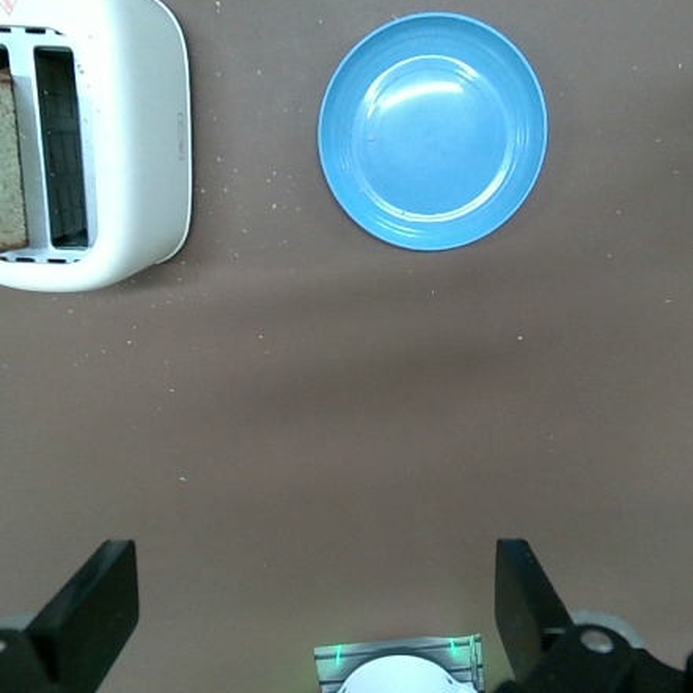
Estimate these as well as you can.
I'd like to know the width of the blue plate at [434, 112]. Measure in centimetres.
About 19.7 centimetres.

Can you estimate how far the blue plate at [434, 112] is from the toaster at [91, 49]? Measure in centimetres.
approx 28.3 centimetres

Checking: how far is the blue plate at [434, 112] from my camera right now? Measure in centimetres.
About 53.7 centimetres.

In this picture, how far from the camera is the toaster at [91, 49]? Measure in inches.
15.0 inches.

